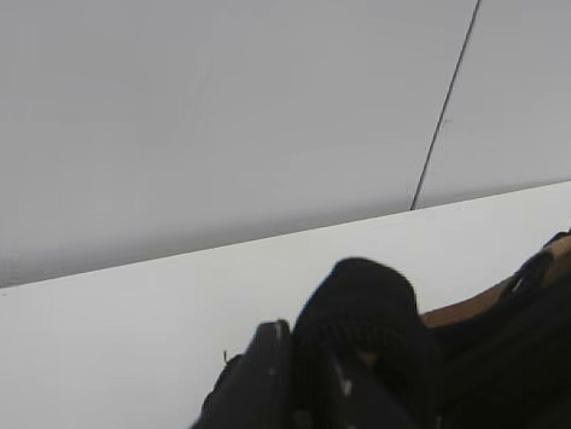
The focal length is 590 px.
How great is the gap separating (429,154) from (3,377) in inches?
15.69

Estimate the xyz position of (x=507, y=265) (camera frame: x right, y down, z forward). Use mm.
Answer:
(200, 46, 535)

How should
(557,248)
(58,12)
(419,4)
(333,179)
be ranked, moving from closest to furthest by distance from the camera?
(557,248)
(58,12)
(419,4)
(333,179)

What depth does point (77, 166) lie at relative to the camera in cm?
43.1

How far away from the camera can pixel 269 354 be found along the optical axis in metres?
0.096

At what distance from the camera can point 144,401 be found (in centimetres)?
38.8

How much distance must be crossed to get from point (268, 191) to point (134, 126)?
0.136 meters

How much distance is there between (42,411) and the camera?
375 mm

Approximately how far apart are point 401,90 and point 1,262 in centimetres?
34.6

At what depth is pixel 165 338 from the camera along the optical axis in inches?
16.90

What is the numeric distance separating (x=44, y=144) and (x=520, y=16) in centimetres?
39.0

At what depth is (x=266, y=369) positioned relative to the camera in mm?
92

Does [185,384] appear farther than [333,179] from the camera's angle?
No

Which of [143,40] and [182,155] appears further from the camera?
[182,155]

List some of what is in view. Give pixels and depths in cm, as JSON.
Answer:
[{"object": "white panelled wall", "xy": [207, 85], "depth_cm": 43.0}]

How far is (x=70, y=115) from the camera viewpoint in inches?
15.98

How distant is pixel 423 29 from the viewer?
1.546 feet

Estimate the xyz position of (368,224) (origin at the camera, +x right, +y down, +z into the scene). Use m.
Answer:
(0.079, 0.009, 0.561)
